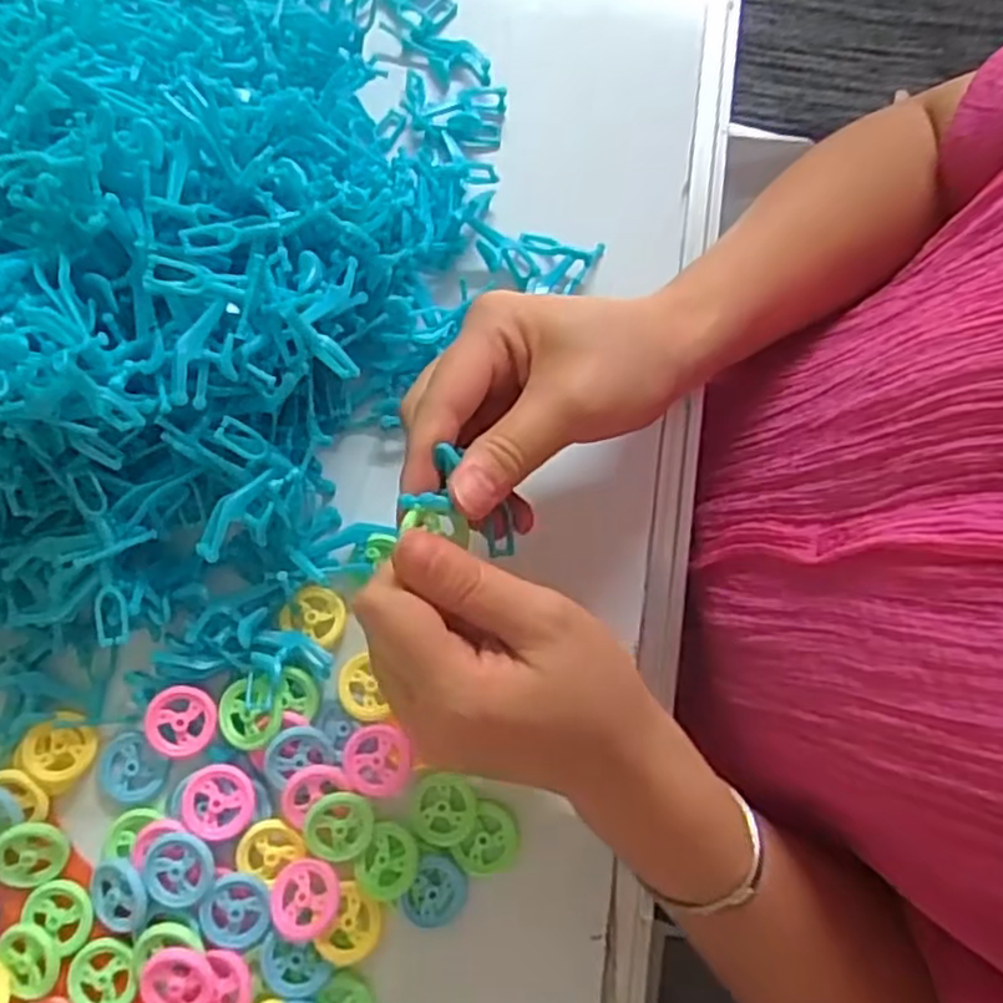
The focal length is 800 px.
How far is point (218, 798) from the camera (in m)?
0.334
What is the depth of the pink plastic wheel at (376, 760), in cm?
34.7
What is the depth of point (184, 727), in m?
0.342
